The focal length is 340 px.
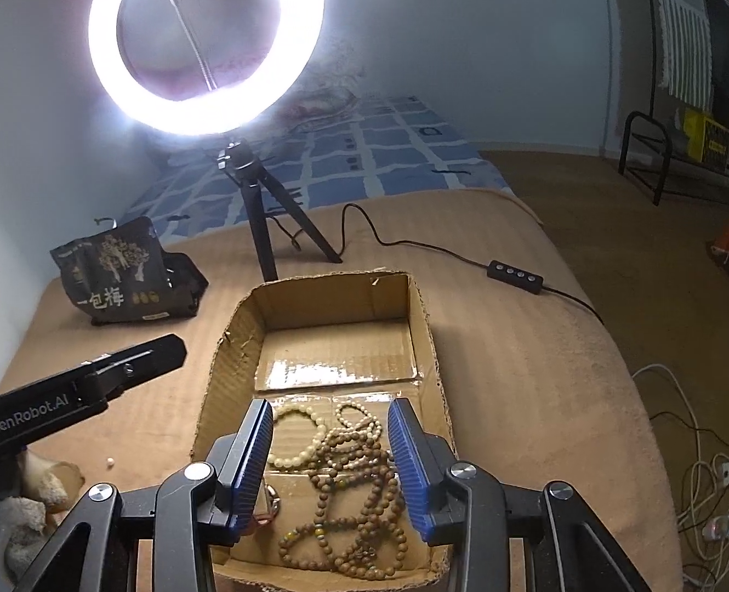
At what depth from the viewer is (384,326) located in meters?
0.344

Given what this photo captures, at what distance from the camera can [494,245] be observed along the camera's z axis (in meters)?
0.436

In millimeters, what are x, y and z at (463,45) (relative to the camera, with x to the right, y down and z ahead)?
(481, -1144, 1184)

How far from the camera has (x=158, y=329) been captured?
39.3cm

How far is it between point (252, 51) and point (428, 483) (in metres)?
0.329

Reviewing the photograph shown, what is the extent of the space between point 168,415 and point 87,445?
127 mm

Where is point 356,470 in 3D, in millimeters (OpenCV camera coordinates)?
(-4, 132, 233)

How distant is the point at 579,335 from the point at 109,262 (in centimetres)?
57.7

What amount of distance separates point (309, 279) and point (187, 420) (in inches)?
7.47

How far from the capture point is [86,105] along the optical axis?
0.605 metres

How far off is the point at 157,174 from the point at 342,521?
1243mm

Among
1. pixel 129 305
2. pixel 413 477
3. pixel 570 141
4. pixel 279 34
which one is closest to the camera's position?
pixel 413 477

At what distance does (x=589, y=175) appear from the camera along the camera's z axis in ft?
4.343

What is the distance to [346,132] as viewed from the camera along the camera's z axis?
36.57 inches

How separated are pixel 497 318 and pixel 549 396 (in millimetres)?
103

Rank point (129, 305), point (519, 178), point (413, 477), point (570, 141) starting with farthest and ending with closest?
1. point (570, 141)
2. point (519, 178)
3. point (129, 305)
4. point (413, 477)

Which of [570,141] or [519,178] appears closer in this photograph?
[519,178]

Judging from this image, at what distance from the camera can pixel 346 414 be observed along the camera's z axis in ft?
0.912

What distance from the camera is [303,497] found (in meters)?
0.223

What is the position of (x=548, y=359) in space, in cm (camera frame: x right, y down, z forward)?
(18.3, 5.9, 29.5)

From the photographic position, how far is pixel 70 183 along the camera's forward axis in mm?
593

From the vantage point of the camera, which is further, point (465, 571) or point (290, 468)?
point (290, 468)

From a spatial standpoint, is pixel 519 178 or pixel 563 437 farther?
pixel 519 178
